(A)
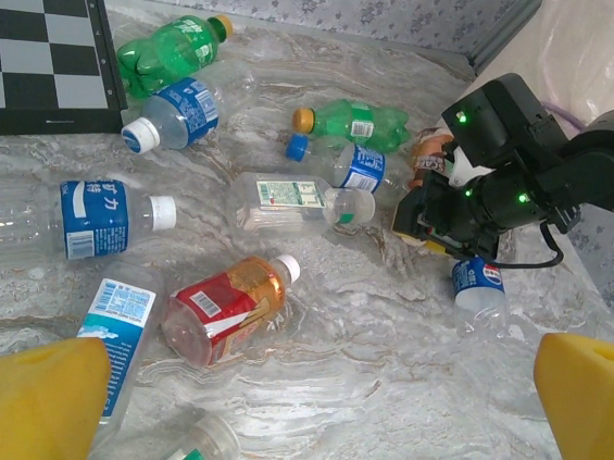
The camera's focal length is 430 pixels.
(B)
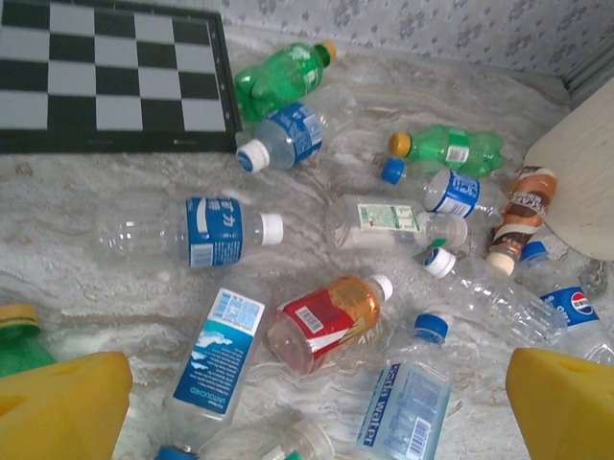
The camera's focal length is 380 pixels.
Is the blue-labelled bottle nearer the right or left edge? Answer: right
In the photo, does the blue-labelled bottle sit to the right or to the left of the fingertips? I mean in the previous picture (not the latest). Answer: left
